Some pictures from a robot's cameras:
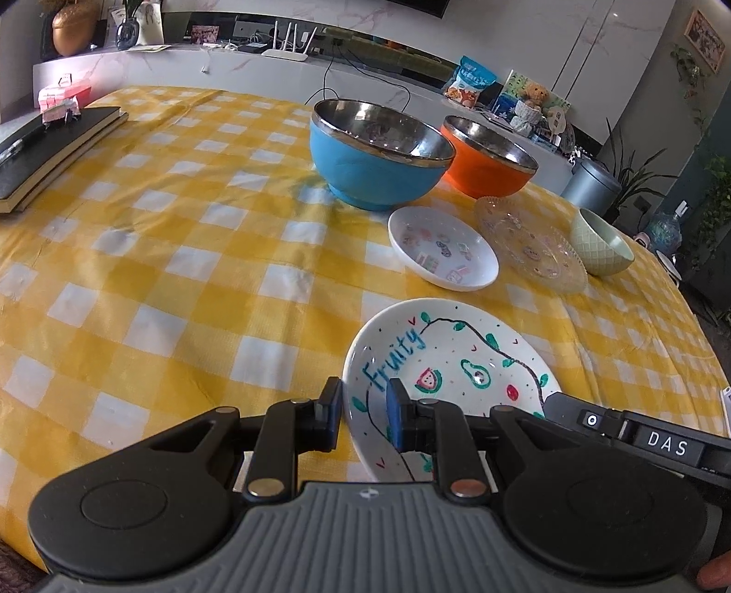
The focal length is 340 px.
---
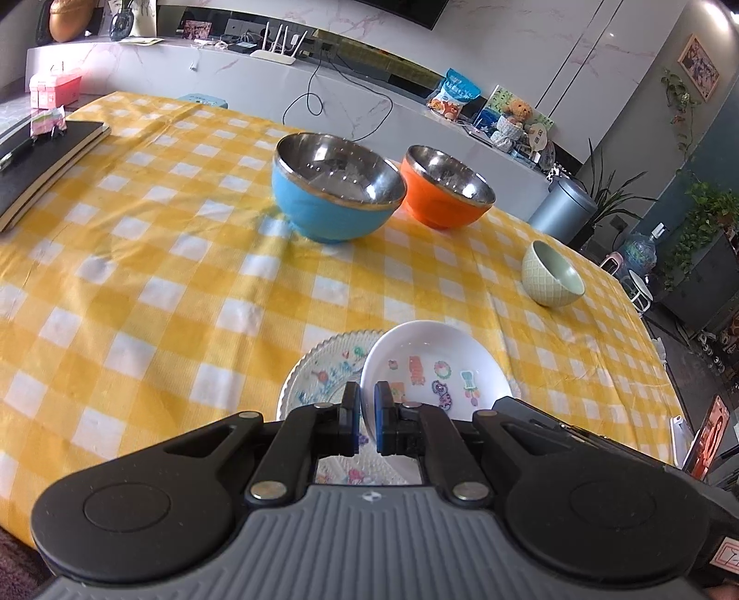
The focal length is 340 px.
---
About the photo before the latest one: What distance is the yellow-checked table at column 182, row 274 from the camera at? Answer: approximately 19.4 centimetres
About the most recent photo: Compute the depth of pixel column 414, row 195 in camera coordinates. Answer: approximately 40.0 centimetres
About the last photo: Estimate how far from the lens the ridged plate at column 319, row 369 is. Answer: approximately 22.1 centimetres
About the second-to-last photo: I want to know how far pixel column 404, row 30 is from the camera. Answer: approximately 130.1 centimetres
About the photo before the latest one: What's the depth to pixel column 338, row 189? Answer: approximately 28.3 centimetres
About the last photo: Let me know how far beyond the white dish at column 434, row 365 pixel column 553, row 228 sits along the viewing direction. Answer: approximately 135.6 centimetres
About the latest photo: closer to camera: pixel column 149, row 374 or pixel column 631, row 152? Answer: pixel column 149, row 374
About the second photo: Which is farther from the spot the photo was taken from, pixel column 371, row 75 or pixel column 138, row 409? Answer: pixel column 371, row 75
